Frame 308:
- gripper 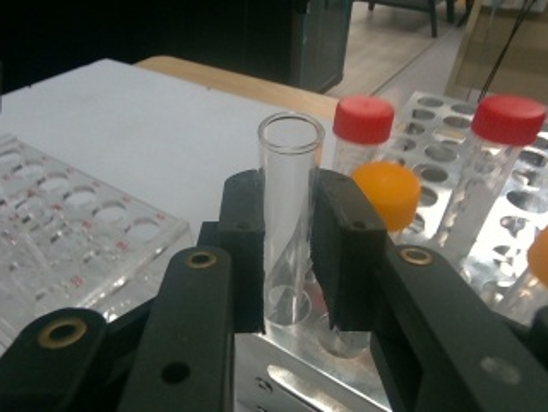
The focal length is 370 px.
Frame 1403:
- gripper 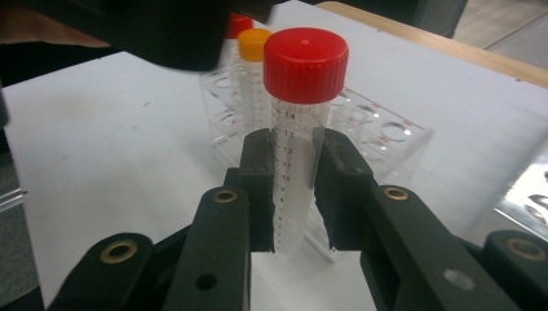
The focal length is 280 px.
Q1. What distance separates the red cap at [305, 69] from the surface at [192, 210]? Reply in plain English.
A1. The segment joining the red cap at [305, 69] and the surface at [192, 210] has a length of 18.9 cm.

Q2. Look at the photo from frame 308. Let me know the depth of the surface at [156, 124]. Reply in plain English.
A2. The photo places the surface at [156, 124] at a depth of 39.9 cm.

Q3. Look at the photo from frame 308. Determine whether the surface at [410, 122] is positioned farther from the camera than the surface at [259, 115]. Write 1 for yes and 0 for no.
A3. 0

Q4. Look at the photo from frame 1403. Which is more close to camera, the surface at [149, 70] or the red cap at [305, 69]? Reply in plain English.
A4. Between the surface at [149, 70] and the red cap at [305, 69], the one closer to the camera is the red cap at [305, 69].

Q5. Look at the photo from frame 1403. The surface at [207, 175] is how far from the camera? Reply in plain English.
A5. The range from the camera to the surface at [207, 175] is 24.6 cm.

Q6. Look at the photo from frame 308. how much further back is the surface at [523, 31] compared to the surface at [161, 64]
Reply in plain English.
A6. From the camera, the surface at [523, 31] is more distant than the surface at [161, 64] by 60.1 cm.

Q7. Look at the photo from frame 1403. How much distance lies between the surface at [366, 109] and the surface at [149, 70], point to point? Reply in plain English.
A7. The surface at [149, 70] lies at a distance from the surface at [366, 109] of about 30.4 cm.

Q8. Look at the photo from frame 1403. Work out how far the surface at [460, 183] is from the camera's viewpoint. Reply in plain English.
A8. The camera sees the surface at [460, 183] at a depth of 23.3 cm.

